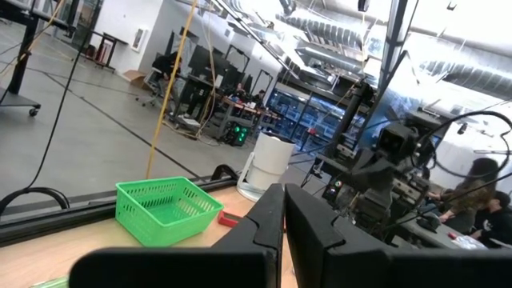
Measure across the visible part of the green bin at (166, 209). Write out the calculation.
Physical size ≈ 17.1 cm
Opposite edges: (115, 216), (222, 206)
Apparent size = √((222 − 115)² + (216 − 206)²) = 107 px
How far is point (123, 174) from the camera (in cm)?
217.3
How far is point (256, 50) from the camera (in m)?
4.746
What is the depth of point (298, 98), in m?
4.586
